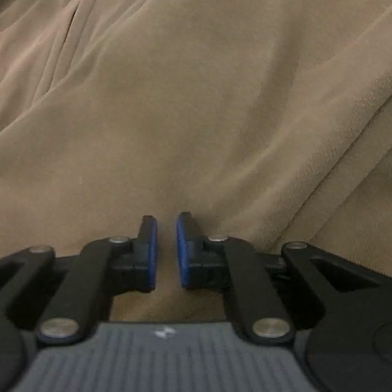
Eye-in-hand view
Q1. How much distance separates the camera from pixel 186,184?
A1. 15.6 cm

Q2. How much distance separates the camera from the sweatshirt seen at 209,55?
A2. 15.8 cm

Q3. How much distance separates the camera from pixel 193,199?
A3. 15.2 cm

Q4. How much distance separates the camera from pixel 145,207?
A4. 15.8 cm

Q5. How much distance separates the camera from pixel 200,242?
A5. 11.0 cm

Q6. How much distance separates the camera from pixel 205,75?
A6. 15.8 cm

